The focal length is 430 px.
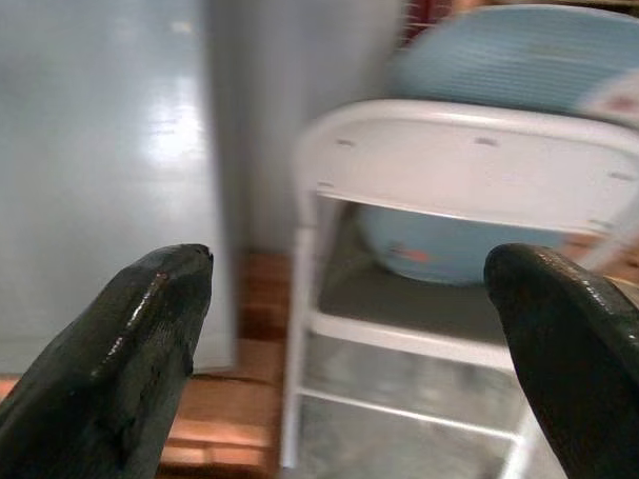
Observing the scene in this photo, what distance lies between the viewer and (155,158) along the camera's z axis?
0.536 metres

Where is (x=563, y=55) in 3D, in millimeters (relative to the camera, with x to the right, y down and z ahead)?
(215, -163, 373)

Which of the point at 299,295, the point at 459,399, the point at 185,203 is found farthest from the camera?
the point at 459,399

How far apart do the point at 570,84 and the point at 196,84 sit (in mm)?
387

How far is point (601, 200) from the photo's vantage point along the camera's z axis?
1.616ft

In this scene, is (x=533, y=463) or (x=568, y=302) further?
(x=533, y=463)

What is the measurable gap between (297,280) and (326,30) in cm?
51.3

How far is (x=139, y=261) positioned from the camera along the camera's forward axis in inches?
3.31

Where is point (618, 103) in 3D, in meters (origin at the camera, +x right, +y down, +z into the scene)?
(0.271, -0.123, 0.384)

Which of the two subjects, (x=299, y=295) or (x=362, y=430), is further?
(x=362, y=430)

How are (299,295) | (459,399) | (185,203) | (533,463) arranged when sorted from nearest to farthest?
(185,203) → (299,295) → (533,463) → (459,399)

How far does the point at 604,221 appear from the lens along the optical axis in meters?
0.527

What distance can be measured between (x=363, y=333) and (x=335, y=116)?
1.191ft

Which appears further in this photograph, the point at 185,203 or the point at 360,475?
the point at 360,475

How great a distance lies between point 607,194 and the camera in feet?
1.579

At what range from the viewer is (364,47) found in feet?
2.847

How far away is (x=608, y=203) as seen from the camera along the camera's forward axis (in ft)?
1.626

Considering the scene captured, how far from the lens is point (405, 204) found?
573 millimetres

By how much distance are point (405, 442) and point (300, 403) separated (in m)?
0.258

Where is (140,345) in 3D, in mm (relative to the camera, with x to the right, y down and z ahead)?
(-27, 16, 64)

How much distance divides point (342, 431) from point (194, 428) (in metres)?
0.312

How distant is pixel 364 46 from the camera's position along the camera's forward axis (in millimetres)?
867

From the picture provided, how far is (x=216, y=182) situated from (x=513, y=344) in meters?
0.516
